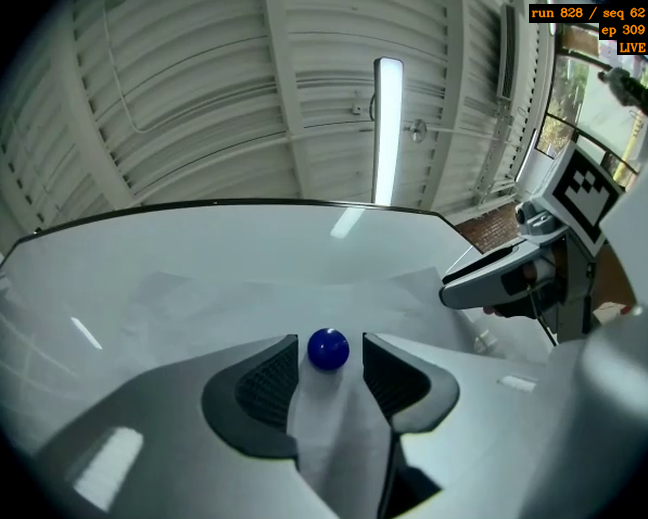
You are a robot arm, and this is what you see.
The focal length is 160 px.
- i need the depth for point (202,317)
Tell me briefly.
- Somewhere near 4.4 inches.
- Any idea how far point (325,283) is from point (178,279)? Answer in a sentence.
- That's roughly 5.6 inches.
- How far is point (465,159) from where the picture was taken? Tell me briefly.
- Maybe 63.8 inches.
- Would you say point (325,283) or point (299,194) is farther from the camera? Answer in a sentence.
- Point (299,194) is farther.
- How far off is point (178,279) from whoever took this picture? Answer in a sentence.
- It's about 5.0 inches away.
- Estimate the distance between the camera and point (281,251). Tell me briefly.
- Close to 7.2 inches.
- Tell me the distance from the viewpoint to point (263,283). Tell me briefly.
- 5.8 inches from the camera.
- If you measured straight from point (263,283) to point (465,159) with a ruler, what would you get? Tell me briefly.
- About 113.7 inches.
